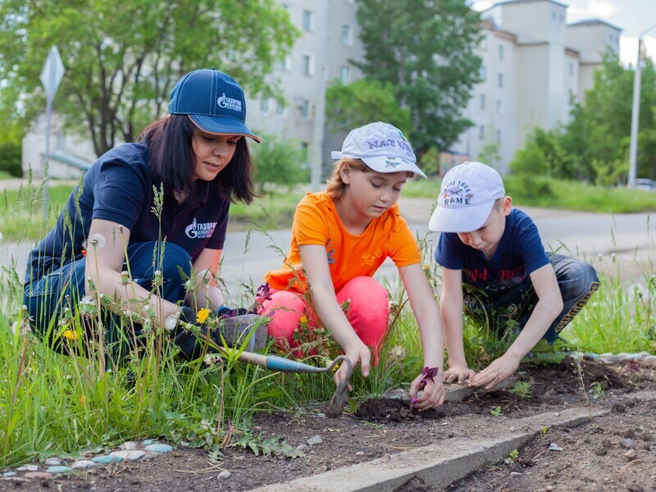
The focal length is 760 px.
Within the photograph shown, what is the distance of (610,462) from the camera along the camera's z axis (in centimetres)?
224

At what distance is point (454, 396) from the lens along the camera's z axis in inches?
120

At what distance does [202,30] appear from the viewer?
16.7 m

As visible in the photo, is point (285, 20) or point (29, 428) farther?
point (285, 20)

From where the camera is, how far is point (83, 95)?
18162 millimetres

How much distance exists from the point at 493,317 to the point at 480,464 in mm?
1493

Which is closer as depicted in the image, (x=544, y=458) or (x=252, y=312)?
(x=544, y=458)

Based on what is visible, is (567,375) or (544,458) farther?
(567,375)

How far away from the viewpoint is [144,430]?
90.2 inches

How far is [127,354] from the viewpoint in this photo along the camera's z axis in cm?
263

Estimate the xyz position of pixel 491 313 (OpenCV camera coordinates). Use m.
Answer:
(0.80, 0.33, 3.72)

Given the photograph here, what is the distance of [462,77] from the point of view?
147 feet

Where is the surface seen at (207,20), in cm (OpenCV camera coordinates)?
(-267, -498, 1695)

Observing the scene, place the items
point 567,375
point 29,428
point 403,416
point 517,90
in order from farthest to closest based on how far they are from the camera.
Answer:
point 517,90, point 567,375, point 403,416, point 29,428

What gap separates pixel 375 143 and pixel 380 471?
1411 mm

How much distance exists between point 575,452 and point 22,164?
37569 millimetres

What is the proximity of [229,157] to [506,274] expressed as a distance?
1.43 metres

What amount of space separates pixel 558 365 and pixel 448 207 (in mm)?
950

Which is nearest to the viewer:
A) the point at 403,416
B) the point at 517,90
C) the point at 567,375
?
the point at 403,416

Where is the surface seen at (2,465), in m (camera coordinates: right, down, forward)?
(-0.82, 0.56, 1.95)

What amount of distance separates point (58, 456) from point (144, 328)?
0.40 meters

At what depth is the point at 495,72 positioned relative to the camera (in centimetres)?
5758

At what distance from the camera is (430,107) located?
44.2 m
